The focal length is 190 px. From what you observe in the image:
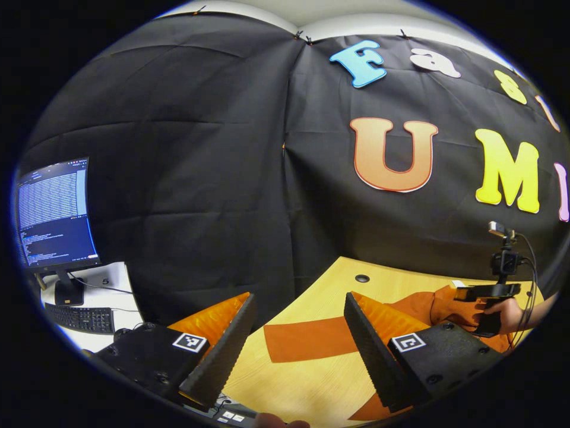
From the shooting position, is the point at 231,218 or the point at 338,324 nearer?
the point at 338,324

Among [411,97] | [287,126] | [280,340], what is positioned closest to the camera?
[280,340]

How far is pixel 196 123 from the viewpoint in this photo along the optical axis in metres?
0.566

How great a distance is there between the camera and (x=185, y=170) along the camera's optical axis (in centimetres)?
59.3

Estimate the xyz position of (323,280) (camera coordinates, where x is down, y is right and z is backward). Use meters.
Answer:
(0.258, 0.129, -0.604)

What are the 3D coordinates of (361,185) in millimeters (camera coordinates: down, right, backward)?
(-130, 296, -691)

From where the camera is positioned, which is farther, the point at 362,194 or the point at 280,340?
the point at 362,194

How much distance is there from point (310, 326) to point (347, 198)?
0.557 meters

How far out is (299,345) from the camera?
0.324 metres

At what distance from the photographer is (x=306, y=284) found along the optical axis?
950 millimetres

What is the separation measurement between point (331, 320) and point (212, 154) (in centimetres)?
71.0

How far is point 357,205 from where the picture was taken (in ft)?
2.351

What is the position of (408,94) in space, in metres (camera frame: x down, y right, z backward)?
(-0.569, 0.482, -0.504)

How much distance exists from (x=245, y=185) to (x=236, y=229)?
0.663 ft

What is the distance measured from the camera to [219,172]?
0.665 metres

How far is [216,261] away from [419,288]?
773 mm

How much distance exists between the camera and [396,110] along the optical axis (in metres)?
0.553

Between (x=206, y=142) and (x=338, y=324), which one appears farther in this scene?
(x=206, y=142)

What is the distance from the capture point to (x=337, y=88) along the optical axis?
2.235 ft

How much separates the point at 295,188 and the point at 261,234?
0.282 m

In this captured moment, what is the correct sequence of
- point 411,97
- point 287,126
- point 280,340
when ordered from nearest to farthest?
point 280,340 → point 411,97 → point 287,126

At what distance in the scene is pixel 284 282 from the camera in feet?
3.014

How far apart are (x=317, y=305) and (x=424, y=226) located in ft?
1.649
